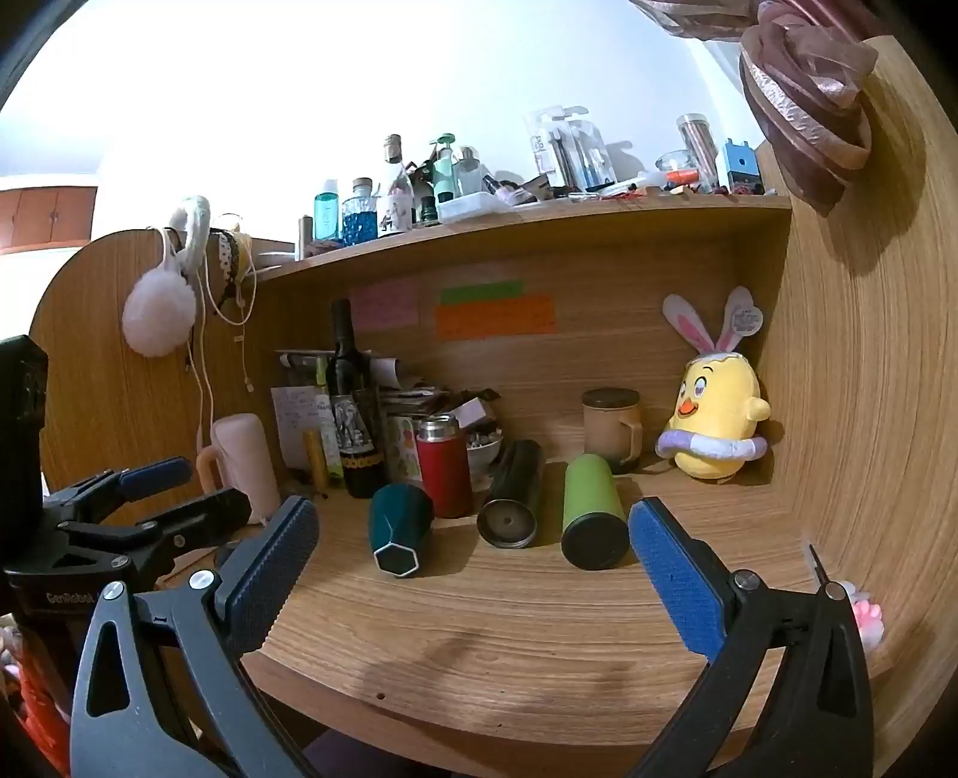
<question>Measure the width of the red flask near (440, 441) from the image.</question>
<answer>2.3 inches</answer>
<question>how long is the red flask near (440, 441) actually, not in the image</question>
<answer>5.2 inches</answer>
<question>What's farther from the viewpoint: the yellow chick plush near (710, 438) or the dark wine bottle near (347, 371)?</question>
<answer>the dark wine bottle</answer>
